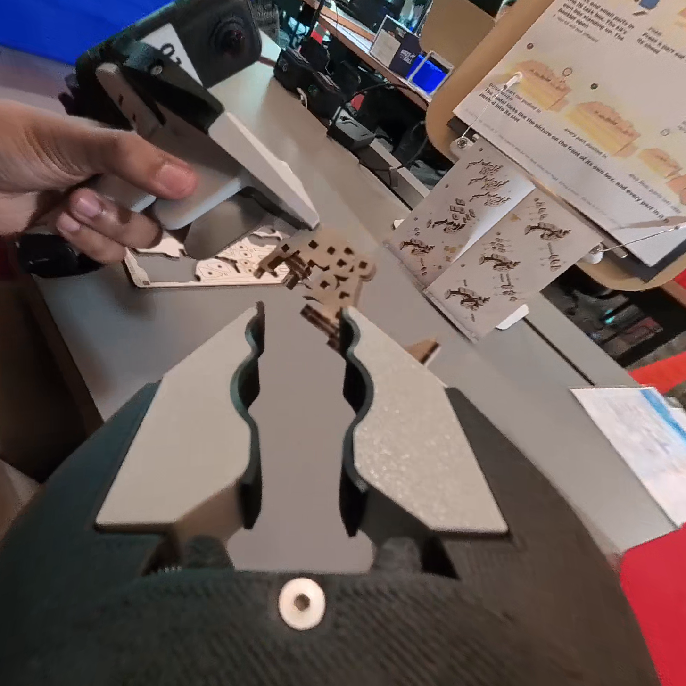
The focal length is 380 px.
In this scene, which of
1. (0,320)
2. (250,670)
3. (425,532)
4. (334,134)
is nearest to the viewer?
(250,670)

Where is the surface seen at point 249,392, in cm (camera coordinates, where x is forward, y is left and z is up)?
(10.1, 2.6, -1.3)

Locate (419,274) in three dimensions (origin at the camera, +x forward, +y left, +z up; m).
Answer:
(0.495, -0.094, 0.087)

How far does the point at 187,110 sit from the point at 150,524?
17.8 cm

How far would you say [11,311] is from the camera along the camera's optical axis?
27.9 cm

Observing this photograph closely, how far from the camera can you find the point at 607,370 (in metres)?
0.66

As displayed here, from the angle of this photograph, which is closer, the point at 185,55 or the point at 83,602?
the point at 83,602

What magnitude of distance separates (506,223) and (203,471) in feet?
1.53

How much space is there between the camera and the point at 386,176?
722 mm

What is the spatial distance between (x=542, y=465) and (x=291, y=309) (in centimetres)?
28.0

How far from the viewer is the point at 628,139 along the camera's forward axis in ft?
1.44

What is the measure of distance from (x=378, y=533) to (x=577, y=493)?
388 millimetres

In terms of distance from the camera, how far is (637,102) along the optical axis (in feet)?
1.43

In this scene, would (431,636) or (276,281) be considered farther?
(276,281)

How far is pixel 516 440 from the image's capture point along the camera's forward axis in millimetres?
387

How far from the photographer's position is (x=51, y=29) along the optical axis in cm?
35.6

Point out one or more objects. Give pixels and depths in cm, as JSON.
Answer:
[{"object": "wooden model", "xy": [324, 268], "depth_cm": 16.8}]

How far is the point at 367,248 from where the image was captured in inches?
19.18
